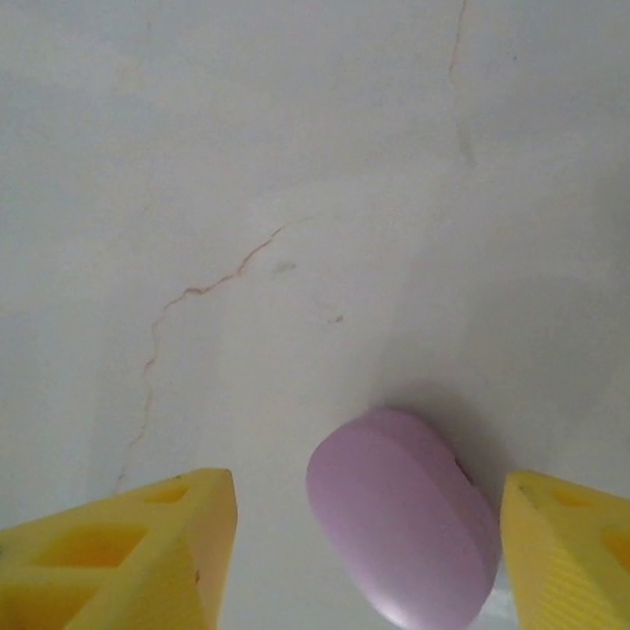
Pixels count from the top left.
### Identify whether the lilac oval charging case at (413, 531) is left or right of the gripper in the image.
Right

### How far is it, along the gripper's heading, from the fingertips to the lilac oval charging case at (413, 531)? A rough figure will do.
1 in

